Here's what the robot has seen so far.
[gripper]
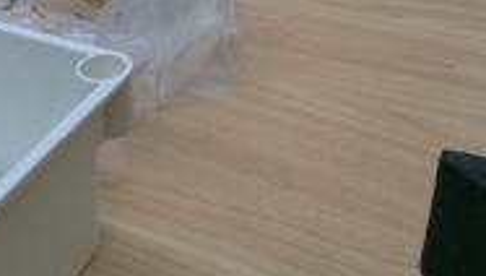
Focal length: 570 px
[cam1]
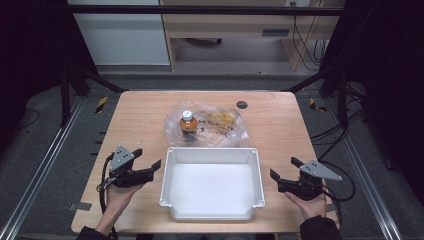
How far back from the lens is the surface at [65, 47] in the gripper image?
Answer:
~19.3 cm.
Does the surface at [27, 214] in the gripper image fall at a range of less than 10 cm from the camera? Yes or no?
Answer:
No.
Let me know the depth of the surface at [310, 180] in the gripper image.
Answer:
~26.8 cm.
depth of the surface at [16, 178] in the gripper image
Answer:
~14.3 cm.
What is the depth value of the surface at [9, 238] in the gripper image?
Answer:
~15.2 cm.
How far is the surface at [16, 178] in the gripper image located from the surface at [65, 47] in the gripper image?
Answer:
~6.6 cm.
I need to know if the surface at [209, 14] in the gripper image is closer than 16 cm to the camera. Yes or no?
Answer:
No.
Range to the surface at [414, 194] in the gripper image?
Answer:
~26.5 cm.
